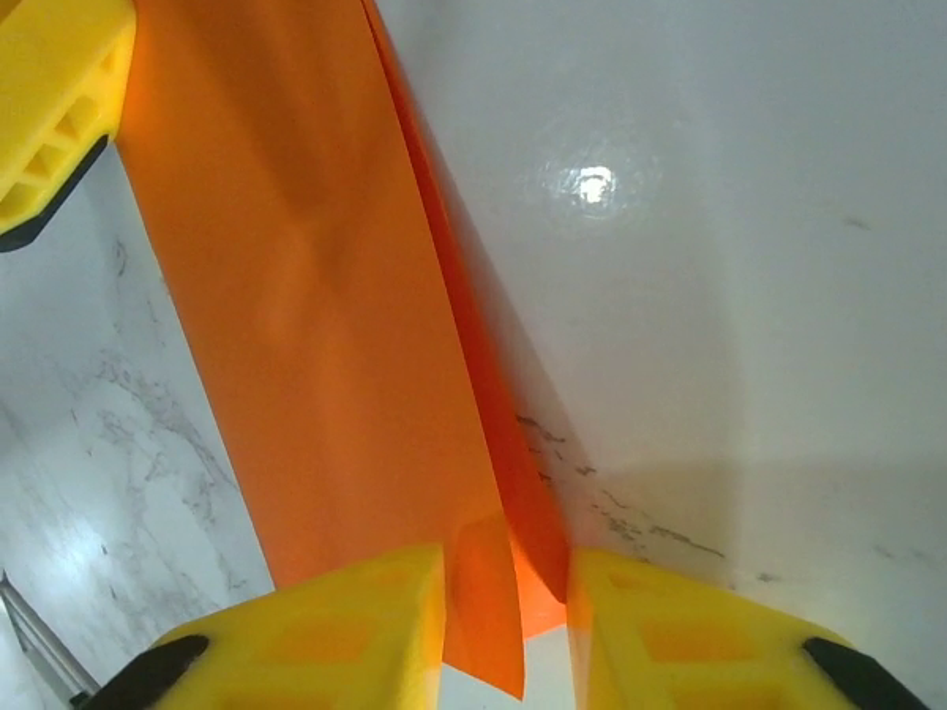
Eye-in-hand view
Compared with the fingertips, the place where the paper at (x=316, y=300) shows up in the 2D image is higher.
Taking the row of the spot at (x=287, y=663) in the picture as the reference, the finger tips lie above it.
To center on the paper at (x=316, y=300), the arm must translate left.
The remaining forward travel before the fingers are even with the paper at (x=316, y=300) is 4 cm.
